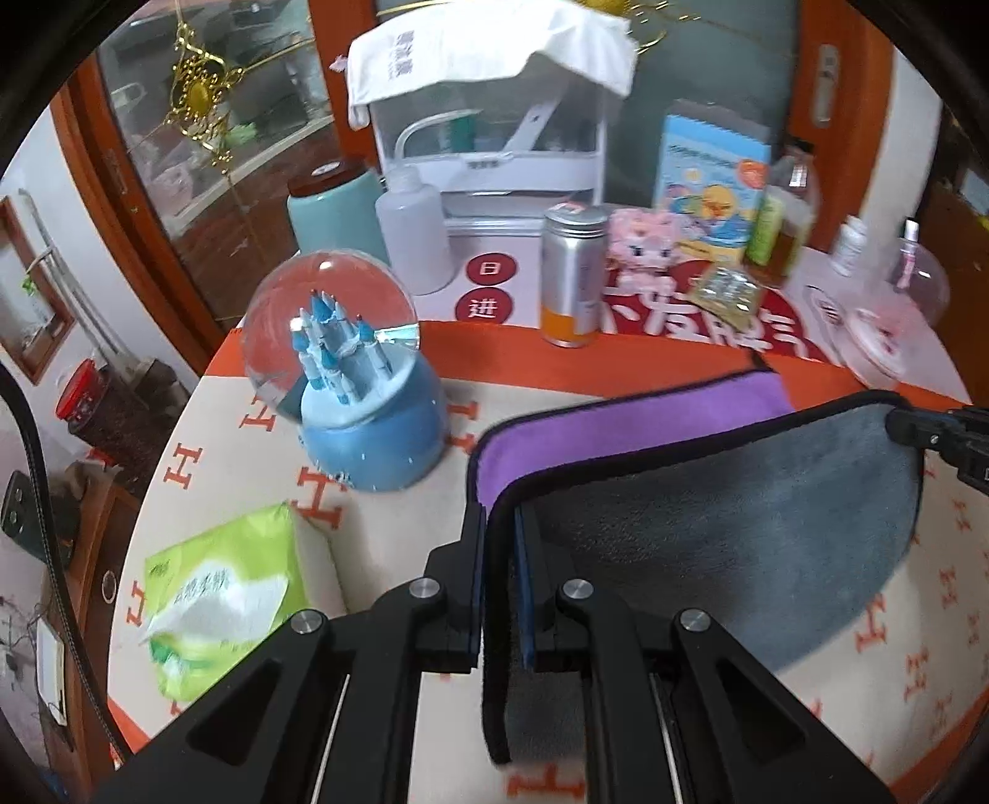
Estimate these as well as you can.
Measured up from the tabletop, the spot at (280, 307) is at 14 cm.
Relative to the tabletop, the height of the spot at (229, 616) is 6 cm.
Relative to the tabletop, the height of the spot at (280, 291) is 14 cm.
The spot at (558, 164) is 10 cm above the tabletop.
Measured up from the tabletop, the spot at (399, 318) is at 11 cm.
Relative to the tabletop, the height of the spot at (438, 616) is 15 cm.
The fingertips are 10 cm off the tabletop.
